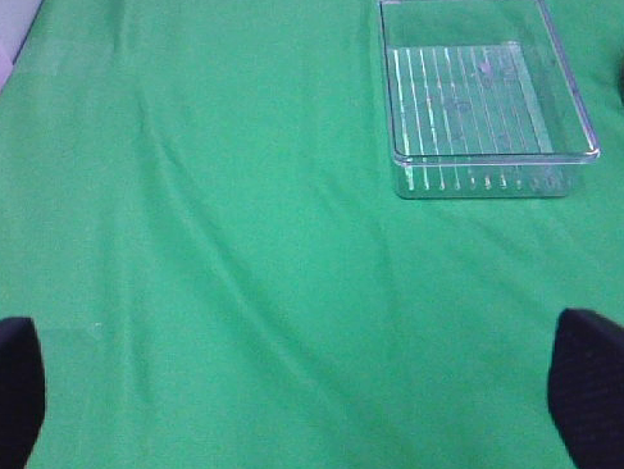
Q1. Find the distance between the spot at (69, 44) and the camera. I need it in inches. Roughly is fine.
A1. Close to 22 inches.

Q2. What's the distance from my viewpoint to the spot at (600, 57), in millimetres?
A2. The camera is 541 millimetres from the spot at (600, 57).

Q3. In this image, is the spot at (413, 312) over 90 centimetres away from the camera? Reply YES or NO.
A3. NO.

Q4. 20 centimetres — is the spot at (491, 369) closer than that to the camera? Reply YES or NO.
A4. NO.

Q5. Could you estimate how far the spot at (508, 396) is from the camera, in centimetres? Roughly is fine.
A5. The camera is 37 centimetres from the spot at (508, 396).

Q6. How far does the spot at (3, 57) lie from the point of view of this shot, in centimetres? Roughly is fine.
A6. Its depth is about 56 centimetres.

